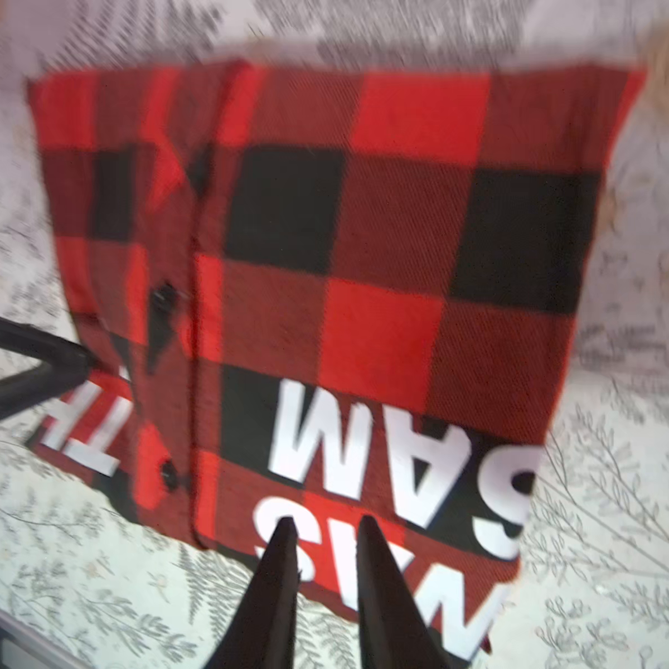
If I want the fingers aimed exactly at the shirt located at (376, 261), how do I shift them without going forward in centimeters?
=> 1.9 to the right, 4.8 up
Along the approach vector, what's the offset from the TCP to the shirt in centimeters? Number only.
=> 6.4
